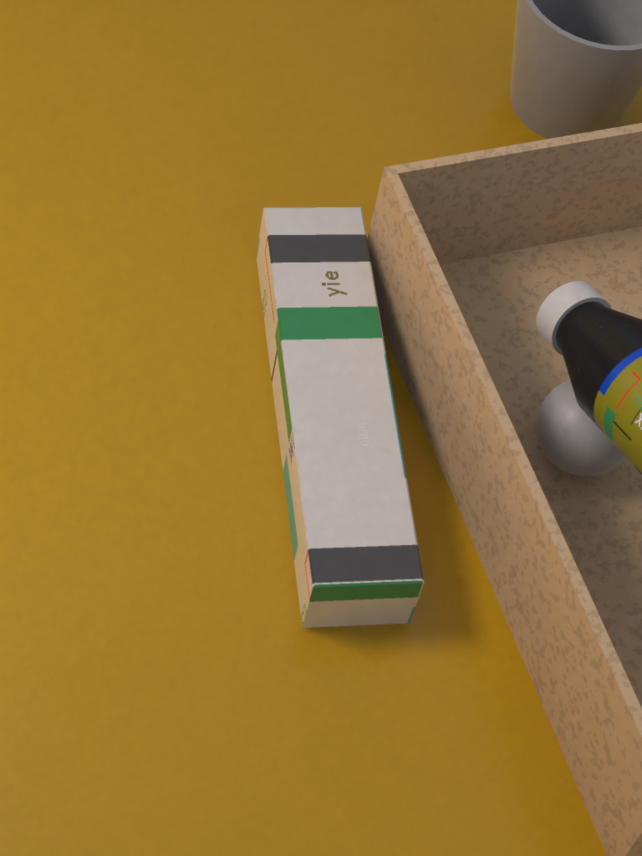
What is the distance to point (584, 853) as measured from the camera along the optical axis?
2.403 feet

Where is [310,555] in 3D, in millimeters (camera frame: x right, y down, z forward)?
(-4, 51, 750)

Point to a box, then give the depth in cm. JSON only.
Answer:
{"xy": [336, 420], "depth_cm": 78.8}

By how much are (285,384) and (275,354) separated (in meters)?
0.030

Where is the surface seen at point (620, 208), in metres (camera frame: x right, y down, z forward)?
(0.142, -0.104, 0.895)

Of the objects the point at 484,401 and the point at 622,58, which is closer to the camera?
the point at 484,401

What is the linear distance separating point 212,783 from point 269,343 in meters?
0.208

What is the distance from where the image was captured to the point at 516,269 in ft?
2.916

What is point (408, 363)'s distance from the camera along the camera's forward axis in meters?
0.838

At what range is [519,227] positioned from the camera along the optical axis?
2.890 feet

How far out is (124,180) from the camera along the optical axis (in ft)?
2.927

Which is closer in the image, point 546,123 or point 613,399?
point 613,399

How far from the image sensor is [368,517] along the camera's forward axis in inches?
30.06

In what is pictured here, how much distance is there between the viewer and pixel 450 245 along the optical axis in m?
0.874

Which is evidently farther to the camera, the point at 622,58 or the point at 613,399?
the point at 622,58

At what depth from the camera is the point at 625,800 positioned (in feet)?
2.313

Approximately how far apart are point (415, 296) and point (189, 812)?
0.788 feet

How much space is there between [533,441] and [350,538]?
0.392 feet
